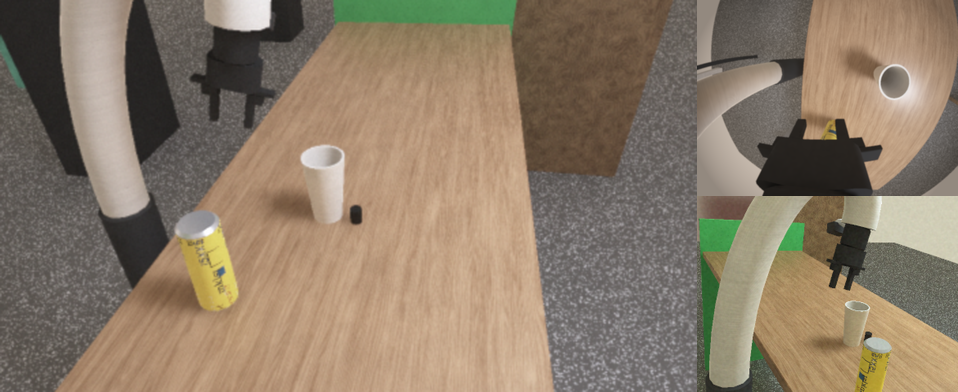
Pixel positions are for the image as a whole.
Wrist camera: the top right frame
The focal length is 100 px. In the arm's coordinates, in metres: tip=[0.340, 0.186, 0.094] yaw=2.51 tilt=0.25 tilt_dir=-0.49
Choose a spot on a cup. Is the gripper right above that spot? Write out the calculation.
Cup: at (892, 80)
Spot straight below the gripper: (841, 85)
Offset right in the image ≈ 0.136 m
Offset up in the image ≈ 0.033 m
Image right, in the arm's axes = (cos(yaw), sin(yaw)) = (cos(2.51), sin(2.51)) = (-0.807, 0.590)
Image up, in the arm's axes = (-sin(yaw), cos(yaw)) = (-0.590, -0.807)
Move = offset right × image right + offset up × image up = 0.136 × (-0.807, 0.590) + 0.033 × (-0.590, -0.807) = (-0.129, 0.054) m
Goal = tip + move = (0.340, 0.186) + (-0.129, 0.054) = (0.211, 0.240) m
Length of the move = √((-0.129)² + 0.054²) = 0.140 m
Lined up (within 0.02 m)? 0.140 ≥ 0.02, so no
